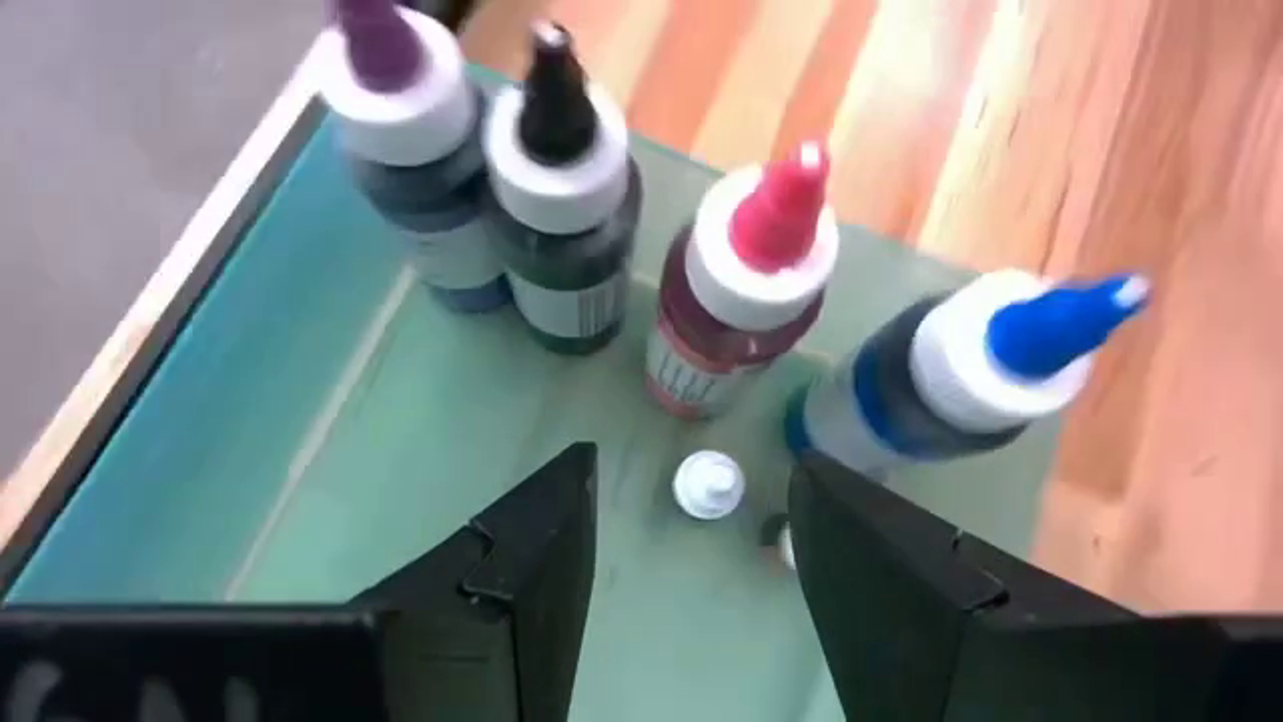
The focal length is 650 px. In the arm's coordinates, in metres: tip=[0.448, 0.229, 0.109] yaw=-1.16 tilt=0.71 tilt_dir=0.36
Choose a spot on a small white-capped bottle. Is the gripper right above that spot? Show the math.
Small white-capped bottle: pixel (706, 484)
Going straight down, the gripper lands at: (669, 538)
Offset right in the picture ≈ 0.006 m
Offset up in the picture ≈ 0.009 m
Picture right, in the arm's axes = (cos(yaw), sin(yaw)) = (cos(-1.16), sin(-1.16)) = (0.399, -0.917)
Picture up, in the arm's axes = (-sin(yaw), cos(yaw)) = (0.917, 0.399)
Move = offset right × picture right + offset up × picture up = 0.006 × (0.399, -0.917) + 0.009 × (0.917, 0.399) = (0.011, -0.002) m
Target = tip + move = (0.448, 0.229) + (0.011, -0.002) = (0.459, 0.227) m
Length of the move = √(0.011² + (-0.002)²) = 0.011 m
Lined up (within 0.02 m)? 0.011 < 0.02, so yes
